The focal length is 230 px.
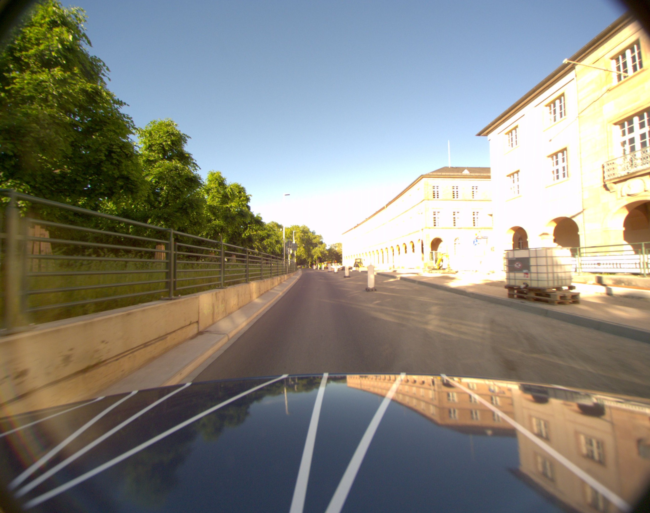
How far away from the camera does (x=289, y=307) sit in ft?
26.1

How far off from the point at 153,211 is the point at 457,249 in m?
35.4

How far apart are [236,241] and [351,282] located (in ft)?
60.0

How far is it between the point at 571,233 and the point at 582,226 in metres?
4.24

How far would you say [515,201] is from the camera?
1843 cm

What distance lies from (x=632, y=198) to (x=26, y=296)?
68.1 ft

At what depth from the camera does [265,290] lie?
385 inches

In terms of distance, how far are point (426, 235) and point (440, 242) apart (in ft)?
12.5

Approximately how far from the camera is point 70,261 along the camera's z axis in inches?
94.0

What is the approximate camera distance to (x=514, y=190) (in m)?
20.6

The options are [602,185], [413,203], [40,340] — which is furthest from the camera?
[413,203]

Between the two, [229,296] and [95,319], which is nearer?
[95,319]

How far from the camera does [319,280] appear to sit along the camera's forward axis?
18.0 metres

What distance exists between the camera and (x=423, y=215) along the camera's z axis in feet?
110

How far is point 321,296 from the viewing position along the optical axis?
1003 cm

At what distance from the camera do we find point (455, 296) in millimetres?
8797

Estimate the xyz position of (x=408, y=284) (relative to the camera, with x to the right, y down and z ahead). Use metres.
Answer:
(4.60, 1.45, 12.78)

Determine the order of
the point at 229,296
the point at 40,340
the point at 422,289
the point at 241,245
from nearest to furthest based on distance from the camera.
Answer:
the point at 40,340
the point at 229,296
the point at 422,289
the point at 241,245

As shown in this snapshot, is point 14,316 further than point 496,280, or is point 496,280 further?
point 496,280

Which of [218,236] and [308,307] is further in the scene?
[218,236]

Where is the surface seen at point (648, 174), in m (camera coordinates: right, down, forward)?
(15.36, -4.02, 10.87)

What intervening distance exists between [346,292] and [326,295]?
124cm

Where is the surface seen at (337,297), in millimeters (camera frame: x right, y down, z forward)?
(455, 1618, 9561)
